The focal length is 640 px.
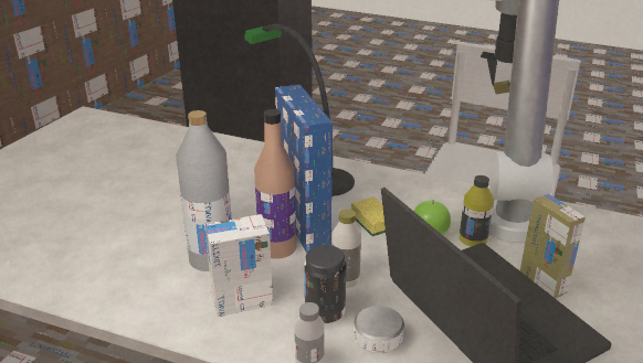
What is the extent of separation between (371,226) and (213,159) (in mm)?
378

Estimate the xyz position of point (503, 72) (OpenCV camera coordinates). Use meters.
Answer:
(0.633, -0.381, 2.184)

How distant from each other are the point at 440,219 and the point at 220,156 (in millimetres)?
462

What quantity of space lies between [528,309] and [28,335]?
5.647ft

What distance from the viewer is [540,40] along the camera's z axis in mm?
1200

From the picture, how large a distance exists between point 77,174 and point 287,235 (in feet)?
2.006

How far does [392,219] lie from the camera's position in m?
1.106

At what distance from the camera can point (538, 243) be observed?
1.166 metres

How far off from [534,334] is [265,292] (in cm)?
47.2

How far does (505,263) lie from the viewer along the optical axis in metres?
1.248

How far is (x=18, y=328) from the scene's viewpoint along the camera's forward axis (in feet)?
7.284

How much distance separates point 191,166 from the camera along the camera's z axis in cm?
113.8

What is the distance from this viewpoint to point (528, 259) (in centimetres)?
120.2

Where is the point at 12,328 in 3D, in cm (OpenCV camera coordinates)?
(-102.0, 48.7, 222.1)

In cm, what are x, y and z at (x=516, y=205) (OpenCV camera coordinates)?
(40.8, 5.1, 131.1)

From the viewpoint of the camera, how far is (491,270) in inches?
48.31

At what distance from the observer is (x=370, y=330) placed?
3.469ft

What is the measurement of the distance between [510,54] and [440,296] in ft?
2.148
